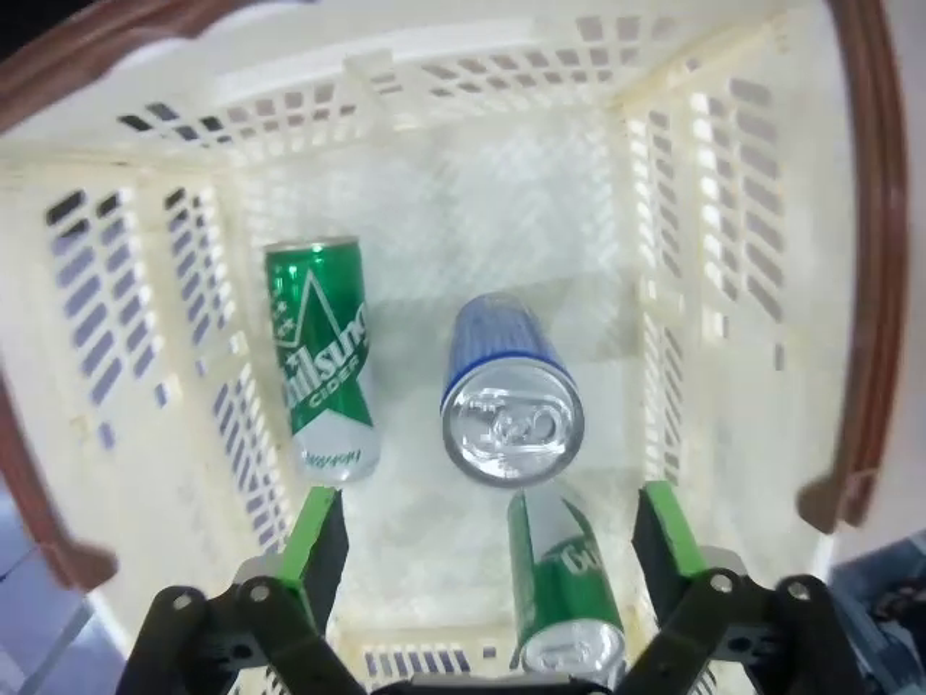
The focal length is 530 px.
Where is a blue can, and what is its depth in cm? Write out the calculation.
Pixel: (510, 387)
Edges: (444, 391), (576, 391)
Apparent span = 576 − 444 = 132 px
True span ≈ 4.6 cm
Distance = focal length × true span ÷ apparent span = 530 × 4.6 ÷ 132 = 18.5 cm
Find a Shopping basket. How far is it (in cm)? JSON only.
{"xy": [145, 288], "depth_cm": 19.7}
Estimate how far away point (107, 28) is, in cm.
7.5
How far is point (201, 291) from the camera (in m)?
0.247
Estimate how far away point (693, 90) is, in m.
0.171
